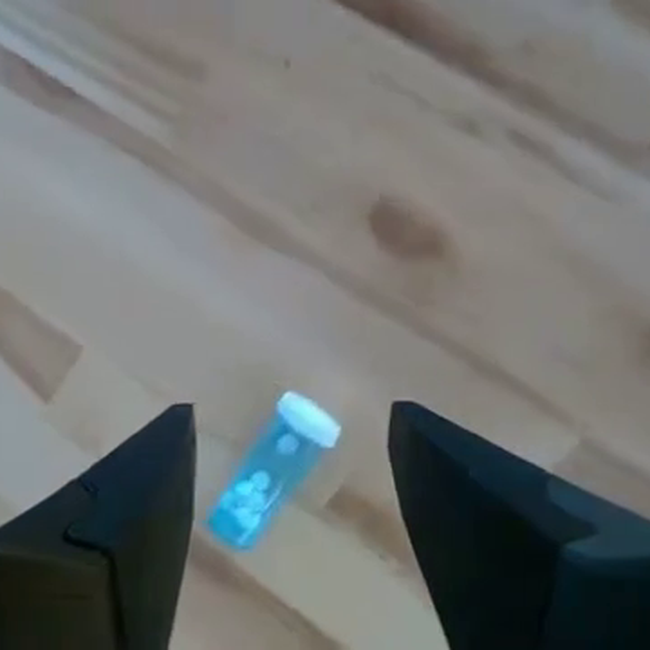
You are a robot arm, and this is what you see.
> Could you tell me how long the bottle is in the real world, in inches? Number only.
2.8
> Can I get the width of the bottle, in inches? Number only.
1.0
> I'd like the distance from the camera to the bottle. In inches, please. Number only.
9.7
